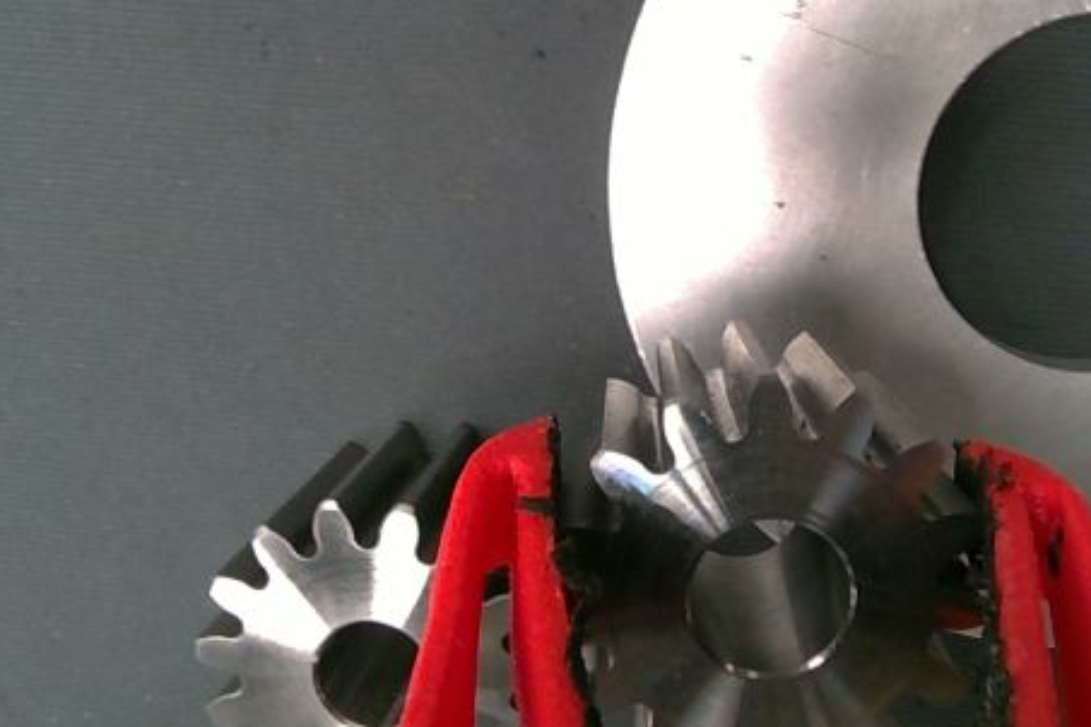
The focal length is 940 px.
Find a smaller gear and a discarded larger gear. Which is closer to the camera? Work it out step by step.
Smaller gear: pixel (323, 598), depth ≈ 12.1 cm
Discarded larger gear: pixel (779, 590), depth ≈ 8.9 cm
Comparison: 8.9 < 12.1
Closer: discarded larger gear
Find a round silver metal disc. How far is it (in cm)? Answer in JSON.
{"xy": [805, 44], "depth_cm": 12.8}
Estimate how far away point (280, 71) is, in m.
0.142
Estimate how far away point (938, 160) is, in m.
0.136
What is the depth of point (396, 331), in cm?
14.9
